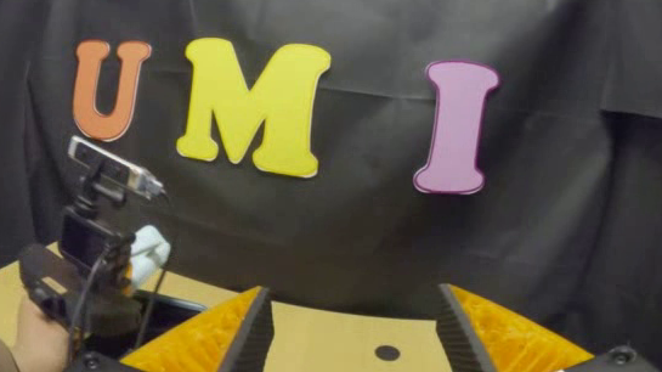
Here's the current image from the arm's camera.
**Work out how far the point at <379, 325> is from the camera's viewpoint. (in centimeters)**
I'd estimate 95.0cm.

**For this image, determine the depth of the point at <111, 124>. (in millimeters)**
990mm or so.

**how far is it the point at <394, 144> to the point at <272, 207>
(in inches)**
My estimate is 12.7in.

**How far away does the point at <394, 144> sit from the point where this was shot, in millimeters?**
It's about 849mm away.

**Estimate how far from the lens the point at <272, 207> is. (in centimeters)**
Its depth is about 92.0cm.

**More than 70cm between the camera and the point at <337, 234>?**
Yes.

